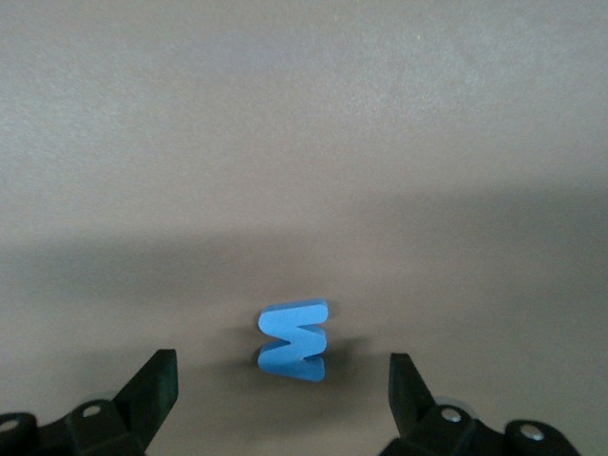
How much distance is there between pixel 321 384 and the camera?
182 millimetres

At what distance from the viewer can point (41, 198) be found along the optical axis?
6.34 inches

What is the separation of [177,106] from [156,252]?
0.065m

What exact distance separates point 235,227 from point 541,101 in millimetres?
147

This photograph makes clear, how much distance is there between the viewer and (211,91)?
156mm

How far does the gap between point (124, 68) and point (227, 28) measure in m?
0.046

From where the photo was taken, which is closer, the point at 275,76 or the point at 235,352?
the point at 275,76

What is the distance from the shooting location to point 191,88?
0.155 m

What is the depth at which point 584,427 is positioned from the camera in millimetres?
191

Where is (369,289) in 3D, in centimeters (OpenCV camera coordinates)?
(2.9, 2.7, 17.4)

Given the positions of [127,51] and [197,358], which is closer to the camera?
[127,51]

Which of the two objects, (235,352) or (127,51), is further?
(235,352)

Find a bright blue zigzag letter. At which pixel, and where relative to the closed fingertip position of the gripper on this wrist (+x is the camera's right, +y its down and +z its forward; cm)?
(294,341), offset (0.4, -1.2, 0.5)

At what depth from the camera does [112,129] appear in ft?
0.515

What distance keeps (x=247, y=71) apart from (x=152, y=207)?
72mm

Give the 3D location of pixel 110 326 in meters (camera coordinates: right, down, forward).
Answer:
(-0.093, 0.044, 0.172)

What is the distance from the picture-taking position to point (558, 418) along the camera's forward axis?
0.622 ft

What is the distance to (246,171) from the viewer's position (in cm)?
16.2
